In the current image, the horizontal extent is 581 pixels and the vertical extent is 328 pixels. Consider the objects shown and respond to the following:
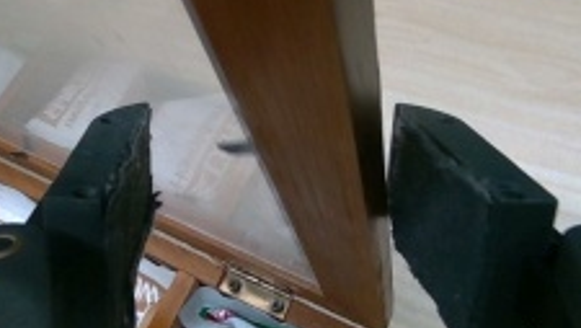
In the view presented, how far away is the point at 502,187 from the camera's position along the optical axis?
75mm

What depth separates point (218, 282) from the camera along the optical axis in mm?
191

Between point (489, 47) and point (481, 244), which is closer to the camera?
point (481, 244)

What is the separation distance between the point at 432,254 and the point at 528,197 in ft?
0.061

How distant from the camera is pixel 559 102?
0.875 ft

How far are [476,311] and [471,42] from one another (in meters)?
0.236

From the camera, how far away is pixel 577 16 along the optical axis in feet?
0.944

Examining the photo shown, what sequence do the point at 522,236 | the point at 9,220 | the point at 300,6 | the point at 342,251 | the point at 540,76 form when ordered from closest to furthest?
1. the point at 300,6
2. the point at 522,236
3. the point at 342,251
4. the point at 9,220
5. the point at 540,76

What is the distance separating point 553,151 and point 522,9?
0.083 meters

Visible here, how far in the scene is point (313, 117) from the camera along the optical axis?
0.070 meters

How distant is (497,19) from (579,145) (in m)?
0.078

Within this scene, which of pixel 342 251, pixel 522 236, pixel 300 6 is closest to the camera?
pixel 300 6

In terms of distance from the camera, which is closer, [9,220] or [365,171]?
[365,171]

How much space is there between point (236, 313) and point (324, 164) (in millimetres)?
125

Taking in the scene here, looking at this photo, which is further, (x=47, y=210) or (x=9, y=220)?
(x=9, y=220)

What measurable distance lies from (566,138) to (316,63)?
0.750 feet

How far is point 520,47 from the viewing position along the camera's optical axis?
0.284m

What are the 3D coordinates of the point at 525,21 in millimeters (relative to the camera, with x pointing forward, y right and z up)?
(291, 117, 72)

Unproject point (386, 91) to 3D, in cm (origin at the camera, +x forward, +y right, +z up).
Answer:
(28.3, 4.6, 3.6)

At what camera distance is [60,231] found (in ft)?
0.221

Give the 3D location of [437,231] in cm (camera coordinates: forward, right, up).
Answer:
(8.5, 2.1, -0.9)

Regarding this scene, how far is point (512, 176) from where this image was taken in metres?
0.077

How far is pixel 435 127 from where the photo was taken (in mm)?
91
